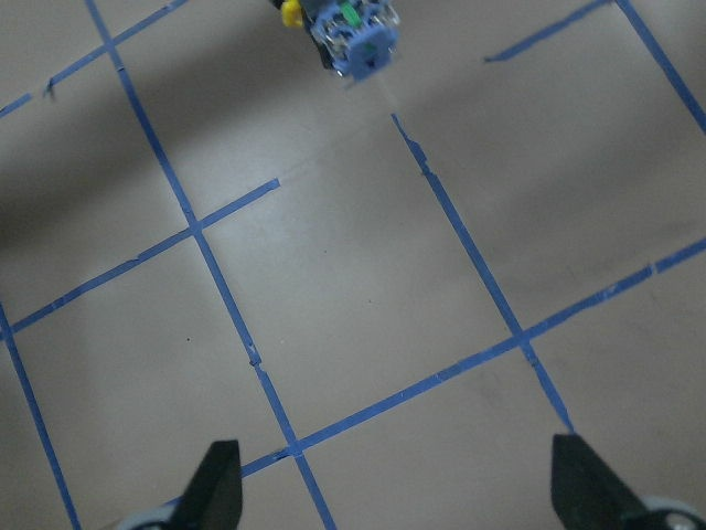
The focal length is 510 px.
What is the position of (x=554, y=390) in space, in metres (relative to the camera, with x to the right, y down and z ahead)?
(0.175, 0.116, 0.458)

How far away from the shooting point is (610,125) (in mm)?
473

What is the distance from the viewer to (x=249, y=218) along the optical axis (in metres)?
0.524

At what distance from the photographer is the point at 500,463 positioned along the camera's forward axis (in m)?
0.460

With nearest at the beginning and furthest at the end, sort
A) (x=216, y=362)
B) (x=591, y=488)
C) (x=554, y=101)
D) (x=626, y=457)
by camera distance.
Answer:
1. (x=591, y=488)
2. (x=626, y=457)
3. (x=554, y=101)
4. (x=216, y=362)

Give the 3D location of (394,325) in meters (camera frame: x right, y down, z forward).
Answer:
(0.033, 0.061, 0.488)

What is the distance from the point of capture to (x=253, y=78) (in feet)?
1.770

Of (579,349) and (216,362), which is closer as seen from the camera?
(579,349)

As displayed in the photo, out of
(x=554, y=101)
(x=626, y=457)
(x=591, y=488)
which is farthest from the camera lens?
(x=554, y=101)

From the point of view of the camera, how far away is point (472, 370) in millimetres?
472

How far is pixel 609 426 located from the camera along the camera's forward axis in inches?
17.61

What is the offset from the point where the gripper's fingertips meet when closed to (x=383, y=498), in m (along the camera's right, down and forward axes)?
(0.011, 0.160, 0.314)

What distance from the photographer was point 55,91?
58.1 cm

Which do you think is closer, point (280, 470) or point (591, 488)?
point (591, 488)

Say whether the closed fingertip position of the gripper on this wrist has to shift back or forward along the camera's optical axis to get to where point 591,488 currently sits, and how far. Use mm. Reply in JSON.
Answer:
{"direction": "back", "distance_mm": 39}

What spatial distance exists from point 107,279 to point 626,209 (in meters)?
0.523

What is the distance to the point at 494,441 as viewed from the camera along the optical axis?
462 mm

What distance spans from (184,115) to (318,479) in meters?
0.400

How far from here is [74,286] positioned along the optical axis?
0.551 m

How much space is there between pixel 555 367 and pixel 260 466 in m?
0.294

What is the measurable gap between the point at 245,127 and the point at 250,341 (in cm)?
22.3

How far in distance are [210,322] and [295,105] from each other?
240mm

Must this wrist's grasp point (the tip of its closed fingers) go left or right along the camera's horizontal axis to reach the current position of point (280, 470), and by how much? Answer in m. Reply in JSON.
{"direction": "left", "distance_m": 0.087}

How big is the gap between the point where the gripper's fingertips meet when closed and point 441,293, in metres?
0.333

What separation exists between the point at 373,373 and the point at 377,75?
29.7 cm

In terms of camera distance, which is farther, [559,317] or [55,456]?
[55,456]

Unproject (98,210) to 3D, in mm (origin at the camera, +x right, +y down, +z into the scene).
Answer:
(-284, -56, 556)
